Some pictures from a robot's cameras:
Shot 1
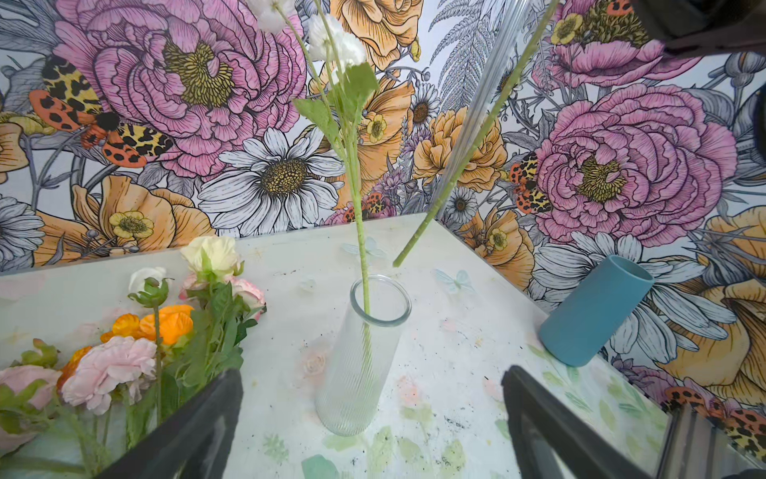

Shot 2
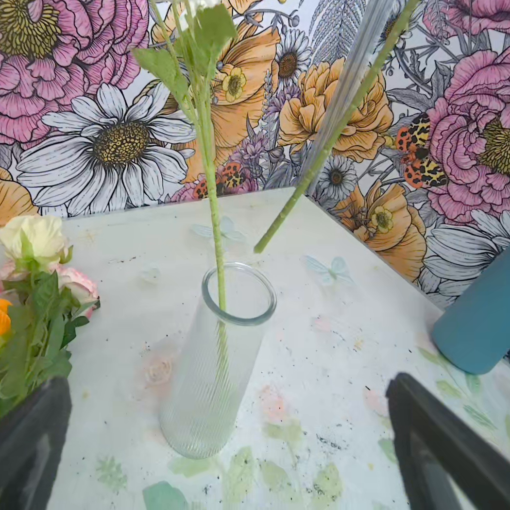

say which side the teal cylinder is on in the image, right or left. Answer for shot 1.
right
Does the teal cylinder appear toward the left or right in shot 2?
right
